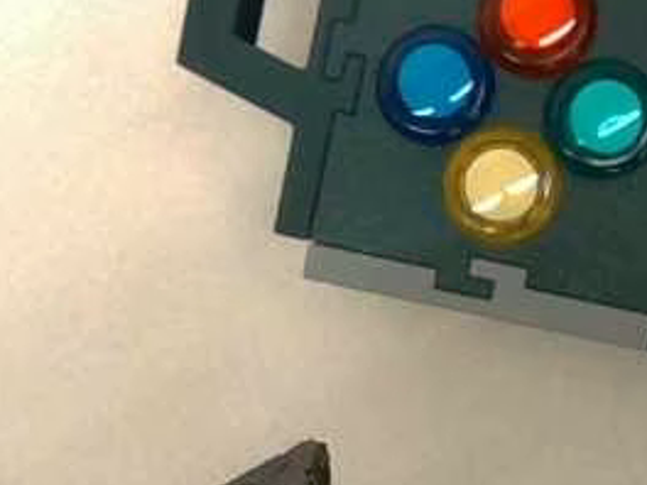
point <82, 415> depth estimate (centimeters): 40.0
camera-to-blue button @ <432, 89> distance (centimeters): 28.3
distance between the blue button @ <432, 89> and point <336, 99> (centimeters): 2.8
